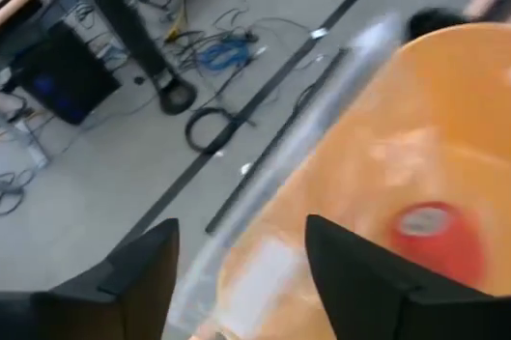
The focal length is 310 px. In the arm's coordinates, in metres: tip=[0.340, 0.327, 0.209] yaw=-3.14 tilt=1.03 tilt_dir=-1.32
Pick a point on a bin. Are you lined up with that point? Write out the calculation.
Bin: at (467, 106)
Where the gripper would land, going straight down: (306, 313)
Error right in the image ~ 0.165 m
Error up in the image ~ 0.170 m
Image right, in the arm's axes = (cos(yaw), sin(yaw)) = (cos(-3.14), sin(-3.14)) = (-1.000, -0.002)
Image up, in the arm's axes = (-sin(yaw), cos(yaw)) = (0.002, -1.000)
Move = error right * image right + error up * image up = 0.165 * (-1.000, -0.002) + 0.170 * (0.002, -1.000) = (-0.165, -0.170) m
New position = tip + move = (0.340, 0.327) + (-0.165, -0.170) = (0.175, 0.157) m
Distance to move = sqrt((-0.165)**2 + (-0.170)**2) = 0.237 m
Lined up (within 0.02 m)? 0.237 >= 0.02, so no
